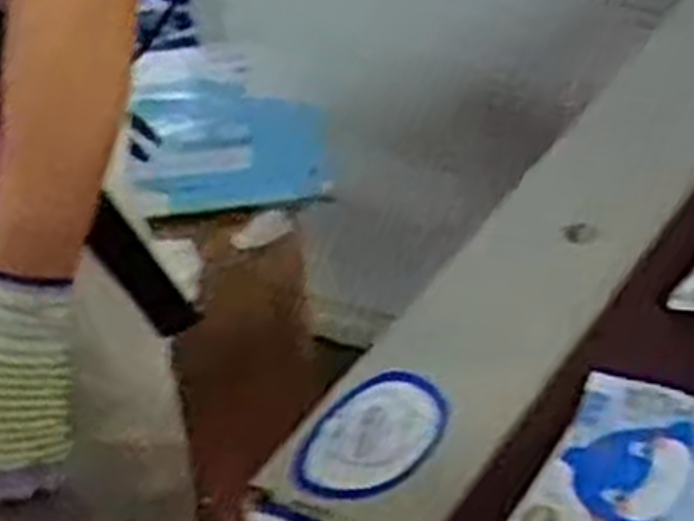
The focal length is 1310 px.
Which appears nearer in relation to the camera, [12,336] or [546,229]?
[12,336]

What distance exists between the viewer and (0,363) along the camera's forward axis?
2.446ft

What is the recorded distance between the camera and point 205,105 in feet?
4.907

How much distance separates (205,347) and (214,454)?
139 mm

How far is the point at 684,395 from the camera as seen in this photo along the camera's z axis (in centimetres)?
67.8

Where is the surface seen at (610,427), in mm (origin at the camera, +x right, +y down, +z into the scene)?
(133, 85, 668)

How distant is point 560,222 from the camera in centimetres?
83.0

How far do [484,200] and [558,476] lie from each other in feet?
3.994

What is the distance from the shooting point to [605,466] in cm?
63.2

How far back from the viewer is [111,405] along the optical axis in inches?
33.60

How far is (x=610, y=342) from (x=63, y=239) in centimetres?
33.4

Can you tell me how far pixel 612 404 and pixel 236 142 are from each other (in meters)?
0.797

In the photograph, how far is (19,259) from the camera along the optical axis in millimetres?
787

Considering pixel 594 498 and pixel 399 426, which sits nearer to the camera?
pixel 594 498

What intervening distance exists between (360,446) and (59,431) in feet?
0.656

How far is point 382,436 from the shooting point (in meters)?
0.681

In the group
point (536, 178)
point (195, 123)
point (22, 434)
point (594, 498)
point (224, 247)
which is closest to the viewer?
point (594, 498)

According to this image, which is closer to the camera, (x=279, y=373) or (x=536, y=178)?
(x=536, y=178)

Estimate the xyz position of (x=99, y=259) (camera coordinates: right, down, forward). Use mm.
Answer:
(-158, -1, 827)

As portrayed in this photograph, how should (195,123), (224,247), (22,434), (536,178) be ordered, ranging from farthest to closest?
(195,123), (224,247), (536,178), (22,434)

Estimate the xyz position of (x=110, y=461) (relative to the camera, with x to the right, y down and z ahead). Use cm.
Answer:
(-15.8, 13.4, 85.9)

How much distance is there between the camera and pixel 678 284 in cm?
74.9

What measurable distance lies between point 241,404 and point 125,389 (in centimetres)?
53.8
